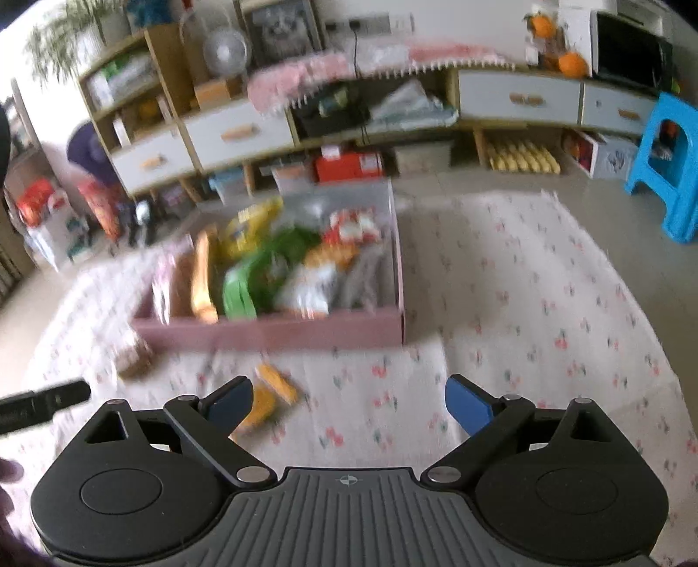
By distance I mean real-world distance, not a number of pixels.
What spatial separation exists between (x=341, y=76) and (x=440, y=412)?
3.162 ft

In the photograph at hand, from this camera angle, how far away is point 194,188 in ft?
3.708

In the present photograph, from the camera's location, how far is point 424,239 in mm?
333

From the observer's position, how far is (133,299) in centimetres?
35.7

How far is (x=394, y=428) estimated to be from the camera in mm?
206

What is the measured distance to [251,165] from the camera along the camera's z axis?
1074mm

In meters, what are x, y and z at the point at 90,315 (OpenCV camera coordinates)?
(-0.371, 0.020, 0.358)

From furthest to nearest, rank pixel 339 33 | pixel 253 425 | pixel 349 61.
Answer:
pixel 339 33 > pixel 349 61 > pixel 253 425

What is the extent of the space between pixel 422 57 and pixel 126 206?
1.297 metres

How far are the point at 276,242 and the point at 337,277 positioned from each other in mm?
65

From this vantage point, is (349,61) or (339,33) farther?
(339,33)

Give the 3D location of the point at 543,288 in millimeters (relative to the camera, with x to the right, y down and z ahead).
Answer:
(176, -12, 258)

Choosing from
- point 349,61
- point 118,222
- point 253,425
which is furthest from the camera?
point 118,222

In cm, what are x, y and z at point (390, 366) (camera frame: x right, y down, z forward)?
(3.0, 4.9, 24.1)

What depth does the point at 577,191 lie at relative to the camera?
0.895 m

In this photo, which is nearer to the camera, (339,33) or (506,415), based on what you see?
(506,415)

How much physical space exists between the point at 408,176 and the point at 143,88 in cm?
100.6

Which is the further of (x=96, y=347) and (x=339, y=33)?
(x=339, y=33)

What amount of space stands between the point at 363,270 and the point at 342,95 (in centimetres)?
82.9

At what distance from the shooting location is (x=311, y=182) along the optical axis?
1123mm

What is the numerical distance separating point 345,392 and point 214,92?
1052 millimetres

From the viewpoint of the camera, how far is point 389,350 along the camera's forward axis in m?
0.250

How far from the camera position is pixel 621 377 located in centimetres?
18.1
